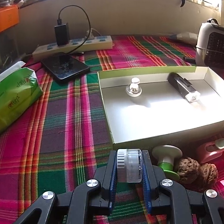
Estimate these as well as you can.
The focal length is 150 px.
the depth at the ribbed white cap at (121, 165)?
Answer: 3.9in
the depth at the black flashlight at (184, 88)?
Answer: 9.0in
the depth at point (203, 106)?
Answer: 8.7in
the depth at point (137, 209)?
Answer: 4.7in
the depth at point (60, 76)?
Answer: 11.3in
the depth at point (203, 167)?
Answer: 5.0in
